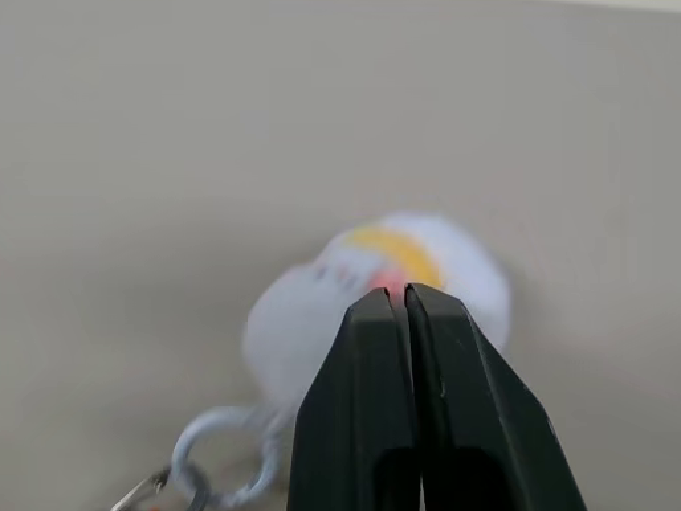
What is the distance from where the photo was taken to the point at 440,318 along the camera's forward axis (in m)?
0.077

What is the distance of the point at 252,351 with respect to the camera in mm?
117

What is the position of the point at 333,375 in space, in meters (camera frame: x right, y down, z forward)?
(-0.001, 0.016, 0.070)

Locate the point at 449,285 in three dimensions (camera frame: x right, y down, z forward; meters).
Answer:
(0.025, 0.007, 0.119)

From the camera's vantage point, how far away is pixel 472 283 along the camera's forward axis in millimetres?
123

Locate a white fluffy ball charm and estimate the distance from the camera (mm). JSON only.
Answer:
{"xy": [315, 317], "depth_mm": 111}

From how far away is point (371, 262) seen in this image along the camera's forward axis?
11.4cm

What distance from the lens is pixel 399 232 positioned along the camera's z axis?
0.128 m

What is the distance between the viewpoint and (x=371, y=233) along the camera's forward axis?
0.127 meters

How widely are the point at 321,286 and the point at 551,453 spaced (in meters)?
0.061

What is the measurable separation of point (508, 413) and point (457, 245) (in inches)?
2.79

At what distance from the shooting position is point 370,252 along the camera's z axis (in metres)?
0.117

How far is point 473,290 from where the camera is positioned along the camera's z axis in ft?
0.400
